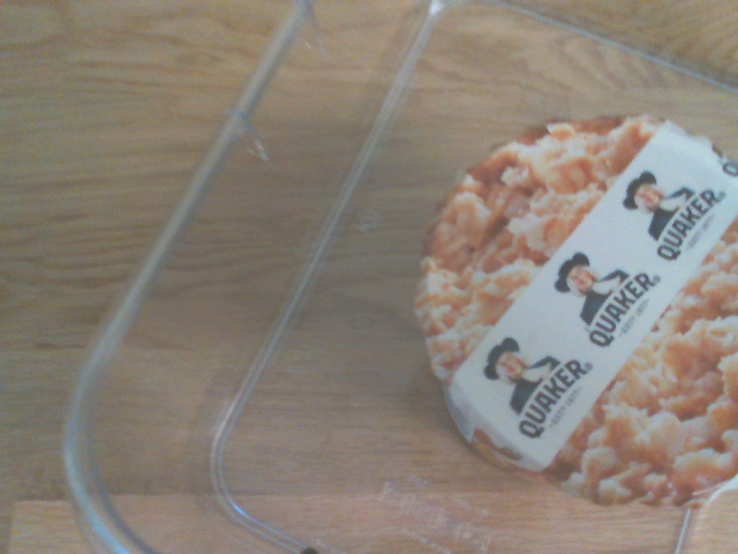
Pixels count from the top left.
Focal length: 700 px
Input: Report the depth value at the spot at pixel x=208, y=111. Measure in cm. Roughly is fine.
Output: 27
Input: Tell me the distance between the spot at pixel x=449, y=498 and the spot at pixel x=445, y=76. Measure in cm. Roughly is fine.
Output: 16
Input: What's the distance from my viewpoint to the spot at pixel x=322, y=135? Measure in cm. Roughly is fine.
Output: 27
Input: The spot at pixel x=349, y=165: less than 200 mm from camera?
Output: nope
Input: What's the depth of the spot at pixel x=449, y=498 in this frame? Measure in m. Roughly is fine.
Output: 0.22
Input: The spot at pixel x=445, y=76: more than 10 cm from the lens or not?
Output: yep
